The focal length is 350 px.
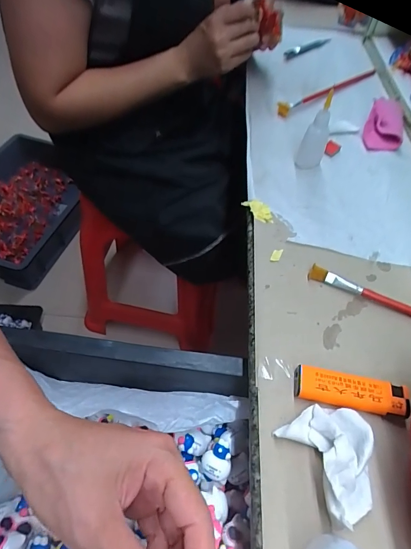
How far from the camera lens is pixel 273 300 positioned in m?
0.314

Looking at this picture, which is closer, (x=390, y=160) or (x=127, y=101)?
(x=390, y=160)

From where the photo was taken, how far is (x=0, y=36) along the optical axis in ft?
6.795

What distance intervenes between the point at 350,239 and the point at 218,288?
2.150 feet

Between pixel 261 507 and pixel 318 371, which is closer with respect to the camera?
pixel 261 507

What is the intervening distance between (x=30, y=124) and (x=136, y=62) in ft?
6.596

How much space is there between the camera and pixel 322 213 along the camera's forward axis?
0.385 metres

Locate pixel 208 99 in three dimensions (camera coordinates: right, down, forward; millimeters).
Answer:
(6, -284, 576)

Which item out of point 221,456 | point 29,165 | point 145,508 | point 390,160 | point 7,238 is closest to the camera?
point 145,508

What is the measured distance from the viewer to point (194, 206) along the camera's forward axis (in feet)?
1.899

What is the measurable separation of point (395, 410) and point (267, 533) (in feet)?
0.398

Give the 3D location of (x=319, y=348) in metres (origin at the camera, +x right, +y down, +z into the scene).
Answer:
(0.093, 0.061, 0.290)

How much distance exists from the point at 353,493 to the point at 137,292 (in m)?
1.107

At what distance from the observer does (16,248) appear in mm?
1168

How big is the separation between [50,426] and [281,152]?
39.3 centimetres

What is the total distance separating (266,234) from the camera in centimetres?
35.9

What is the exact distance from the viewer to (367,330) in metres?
0.305

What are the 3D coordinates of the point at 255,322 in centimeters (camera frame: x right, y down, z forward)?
(4.2, 4.1, 30.3)

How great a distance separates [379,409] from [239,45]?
47.7cm

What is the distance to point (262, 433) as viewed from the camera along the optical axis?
24.9 cm

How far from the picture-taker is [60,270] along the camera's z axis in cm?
115.0

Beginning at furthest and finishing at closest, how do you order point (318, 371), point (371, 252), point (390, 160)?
point (390, 160) > point (371, 252) > point (318, 371)
